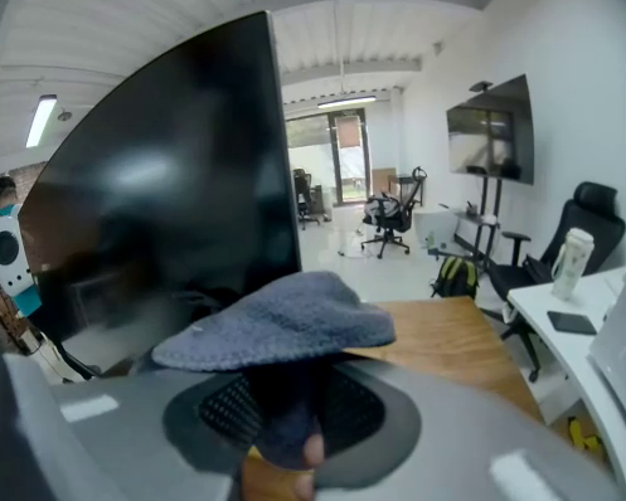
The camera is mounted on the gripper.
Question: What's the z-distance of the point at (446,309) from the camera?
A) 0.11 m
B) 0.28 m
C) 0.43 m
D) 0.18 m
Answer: C) 0.43 m

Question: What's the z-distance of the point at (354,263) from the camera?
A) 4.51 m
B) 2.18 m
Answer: B) 2.18 m

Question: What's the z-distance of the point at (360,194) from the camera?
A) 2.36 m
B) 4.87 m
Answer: B) 4.87 m

